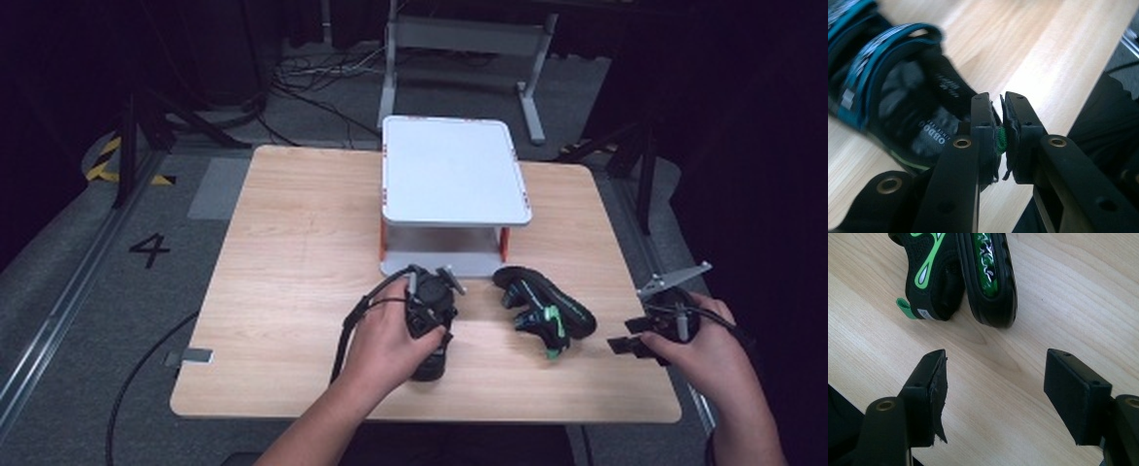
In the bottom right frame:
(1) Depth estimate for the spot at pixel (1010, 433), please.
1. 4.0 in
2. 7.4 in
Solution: 2
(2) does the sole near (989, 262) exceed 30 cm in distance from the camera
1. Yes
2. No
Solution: 2
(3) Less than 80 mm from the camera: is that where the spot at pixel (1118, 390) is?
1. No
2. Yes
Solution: 1
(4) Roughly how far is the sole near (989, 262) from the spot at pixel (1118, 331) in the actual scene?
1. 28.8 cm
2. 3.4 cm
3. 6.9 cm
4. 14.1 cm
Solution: 4
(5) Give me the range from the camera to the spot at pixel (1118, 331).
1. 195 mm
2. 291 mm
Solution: 1
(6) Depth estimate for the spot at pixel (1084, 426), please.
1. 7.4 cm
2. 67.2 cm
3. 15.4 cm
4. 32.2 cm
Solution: 1
